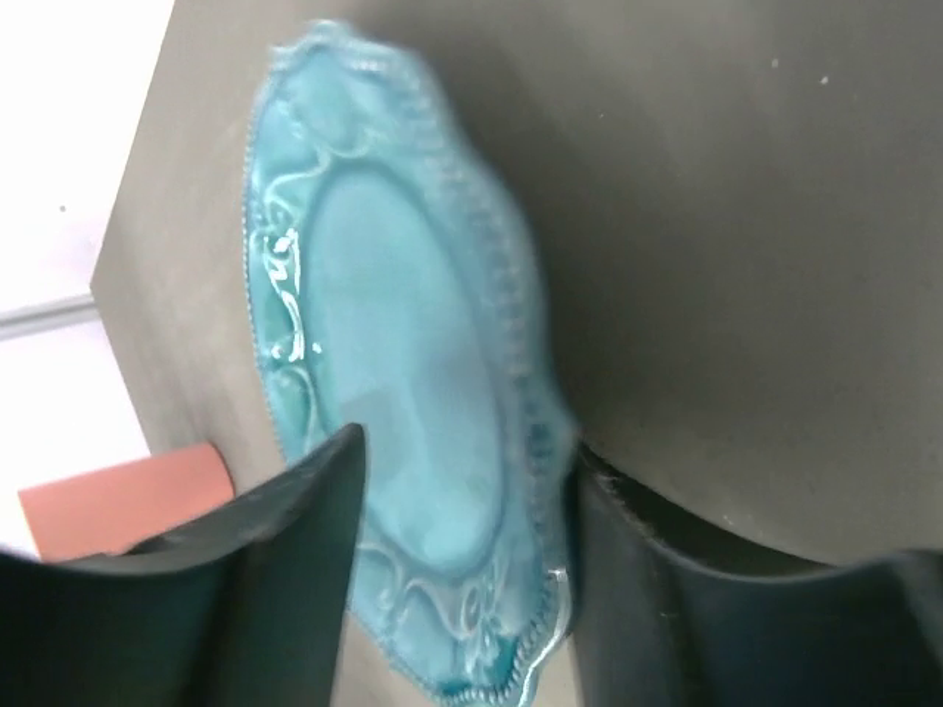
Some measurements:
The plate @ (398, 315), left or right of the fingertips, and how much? left by 1.8 cm
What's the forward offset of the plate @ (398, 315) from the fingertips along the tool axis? 4.3 cm
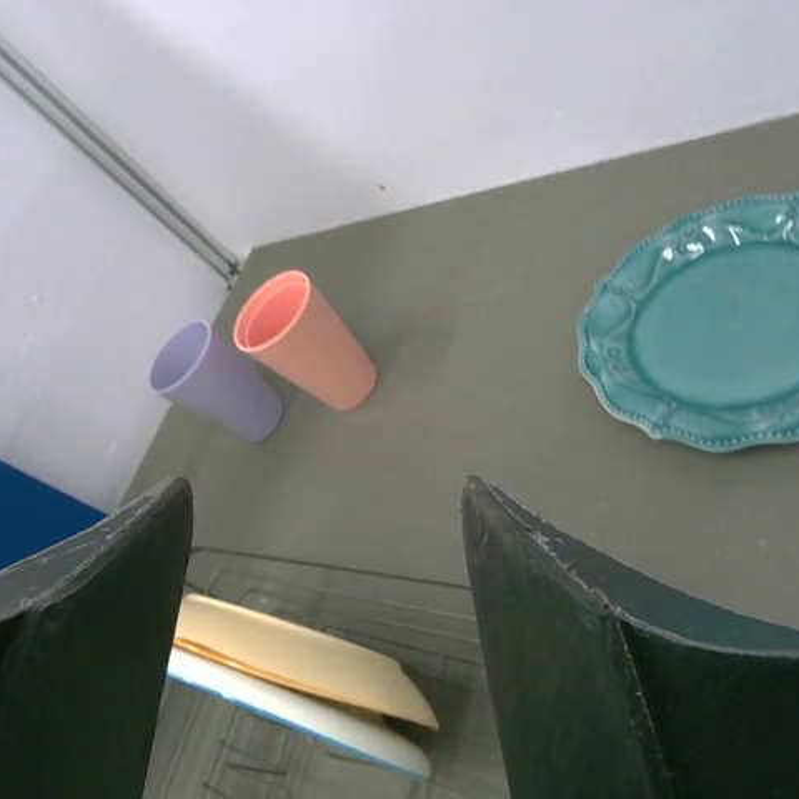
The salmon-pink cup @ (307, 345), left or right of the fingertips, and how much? left by 2.6 cm
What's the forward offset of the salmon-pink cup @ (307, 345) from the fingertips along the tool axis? 32.3 cm
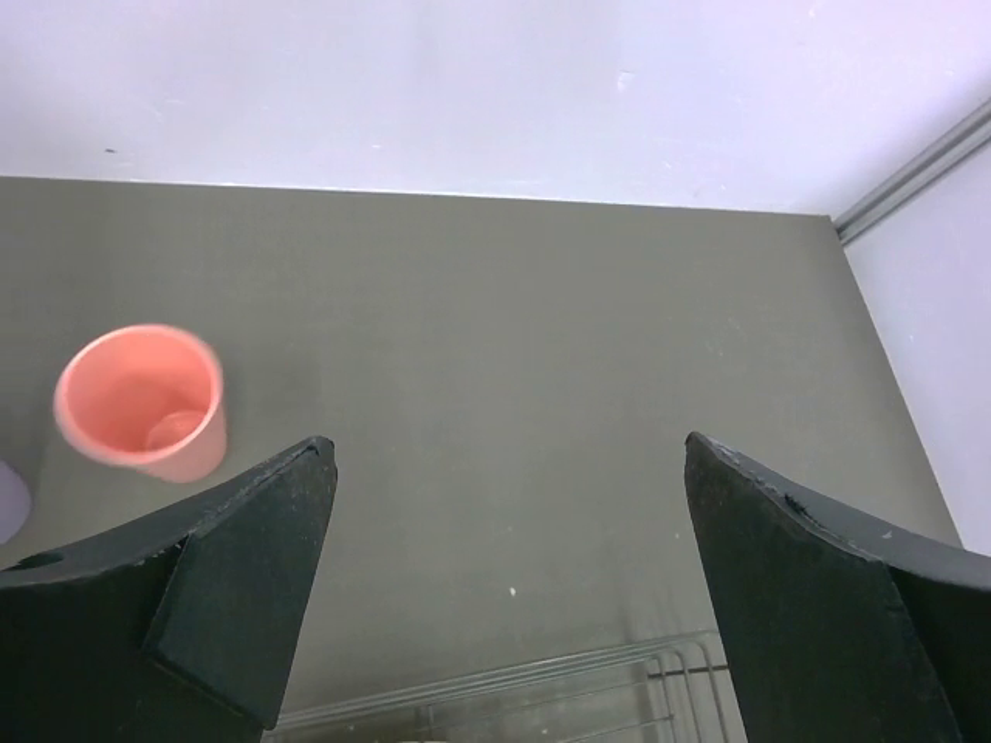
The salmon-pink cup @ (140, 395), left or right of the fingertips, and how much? left by 26.1 cm
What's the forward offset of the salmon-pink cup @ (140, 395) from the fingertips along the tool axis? 17.8 cm
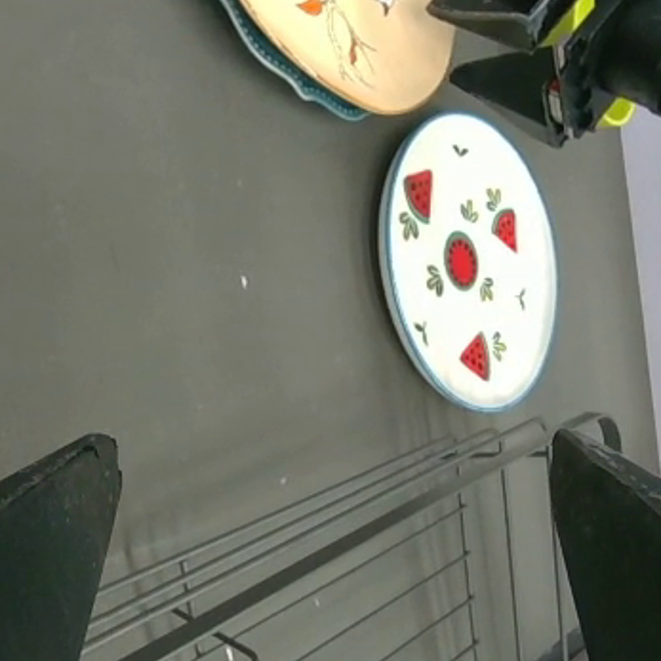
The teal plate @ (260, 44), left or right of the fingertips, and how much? left by 3.7 cm
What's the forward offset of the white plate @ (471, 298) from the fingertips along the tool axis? 28.6 cm
